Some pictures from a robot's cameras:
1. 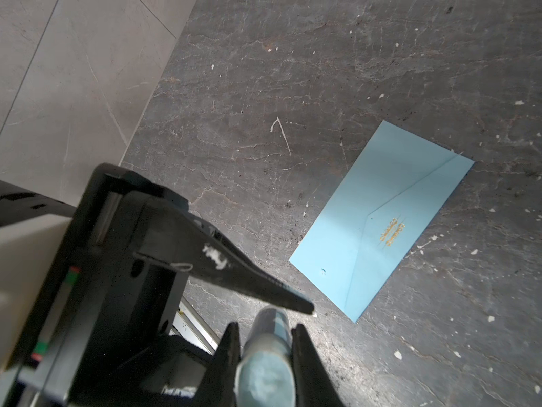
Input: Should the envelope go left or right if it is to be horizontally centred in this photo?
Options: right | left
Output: left
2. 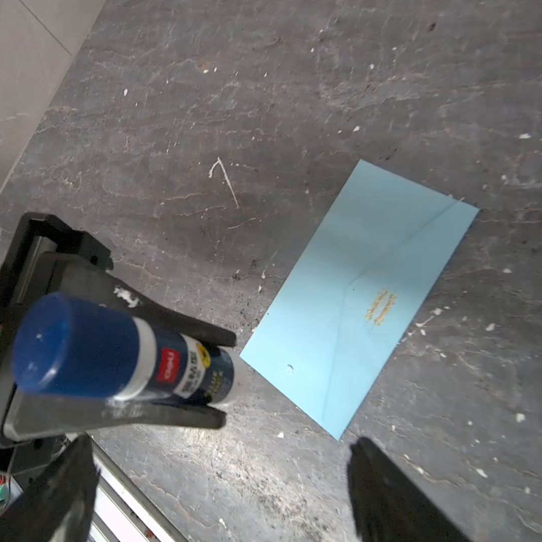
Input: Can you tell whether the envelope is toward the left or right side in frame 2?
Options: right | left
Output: right
